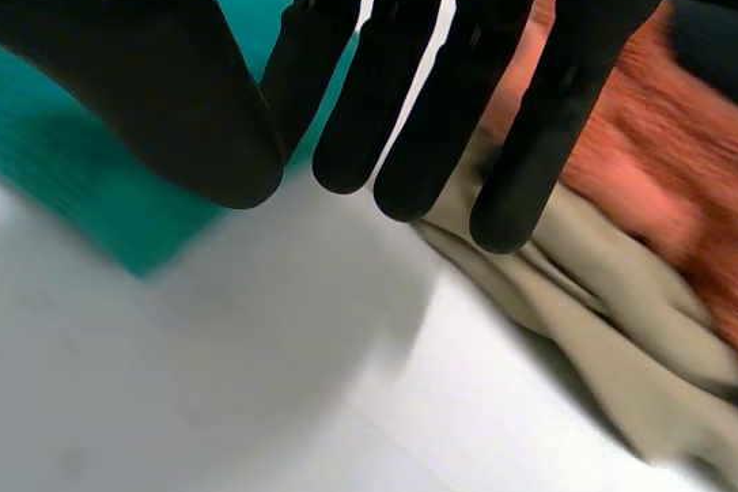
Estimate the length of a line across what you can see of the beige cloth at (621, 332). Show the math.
Physical size ~ 4.6 cm
Opposite edges: (580, 374), (677, 277)
Size in the image = sqrt((677 - 580)**2 + (374 - 277)**2) = 137 px
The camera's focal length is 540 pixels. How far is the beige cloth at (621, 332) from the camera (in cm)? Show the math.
Distance = focal length * physical size / size in the image = 540 * 4.6 / 137 = 18.1 cm
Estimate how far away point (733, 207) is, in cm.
16.4
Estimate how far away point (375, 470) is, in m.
0.130
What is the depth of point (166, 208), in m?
0.141
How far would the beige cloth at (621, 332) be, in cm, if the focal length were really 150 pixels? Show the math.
Distance = focal length * physical size / size in the image = 150 * 4.6 / 137 = 5.0 cm
